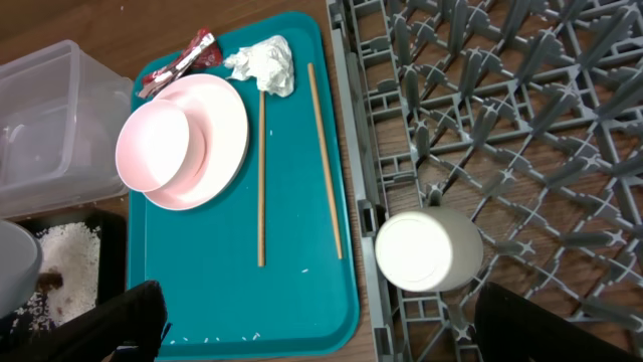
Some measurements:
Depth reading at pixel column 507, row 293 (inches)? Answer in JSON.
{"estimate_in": 3.2}
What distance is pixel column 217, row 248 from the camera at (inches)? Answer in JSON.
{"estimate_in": 15.9}
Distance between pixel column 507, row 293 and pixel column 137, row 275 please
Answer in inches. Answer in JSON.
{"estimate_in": 18.2}
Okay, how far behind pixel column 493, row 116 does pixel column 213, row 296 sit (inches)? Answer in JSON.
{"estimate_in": 5.5}
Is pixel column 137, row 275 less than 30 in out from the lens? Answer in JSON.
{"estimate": true}
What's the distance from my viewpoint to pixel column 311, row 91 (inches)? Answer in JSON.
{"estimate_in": 15.7}
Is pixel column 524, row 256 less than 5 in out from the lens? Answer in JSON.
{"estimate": false}
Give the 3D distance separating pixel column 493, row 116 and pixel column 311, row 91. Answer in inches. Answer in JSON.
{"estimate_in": 8.4}
